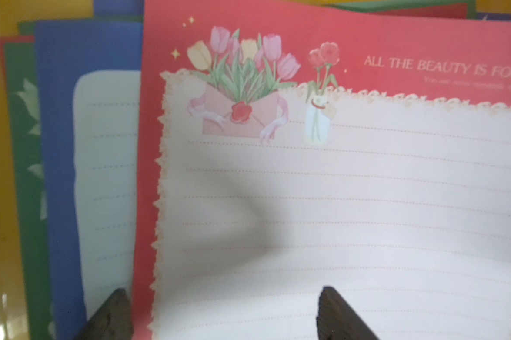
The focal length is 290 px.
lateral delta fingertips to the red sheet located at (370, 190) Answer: It comes to 5.5 cm to the right.
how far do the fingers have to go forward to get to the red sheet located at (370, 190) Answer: About 2.7 cm along the axis.
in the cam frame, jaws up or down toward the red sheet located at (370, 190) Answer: Camera frame says up.
